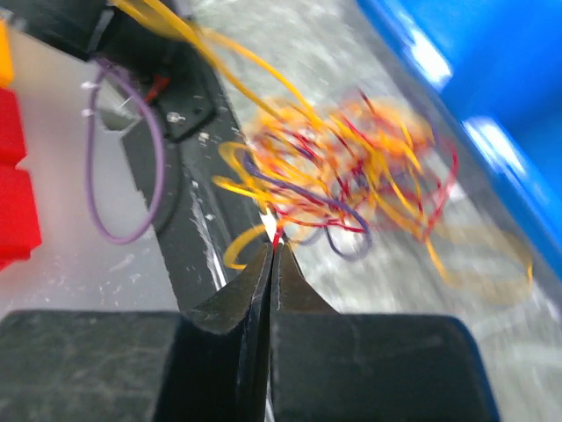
**Question:** Work out how far the point at x=298, y=78 is from the camera's viewpoint. Give it in mm.
**Answer:** Depth: 280 millimetres.

**Question:** Is the point at x=298, y=304 further away from the camera than the point at x=18, y=152?
**Answer:** Nope

**Question:** Tell me the distance between the camera and the point at x=533, y=294. Give it in mm.
**Answer:** Roughly 198 millimetres.

**Question:** Okay, the point at x=33, y=294 versus the point at x=367, y=77: which one's closer to the camera?
**Answer:** The point at x=367, y=77 is closer to the camera.

**Question:** How far apart, point to point, are the point at x=121, y=14 and the point at x=298, y=78 in mm?
**Answer:** Somewhere around 153 millimetres.

**Question:** Can you measure the point at x=367, y=77 to the point at x=533, y=294 in mm?
**Answer:** The distance is about 178 millimetres.

**Question:** From the point at x=18, y=152, how far is the point at x=298, y=304 in mm?
**Answer:** They're about 496 millimetres apart.

**Question:** Is the point at x=121, y=14 out past 450 millimetres from the camera?
**Answer:** Nope

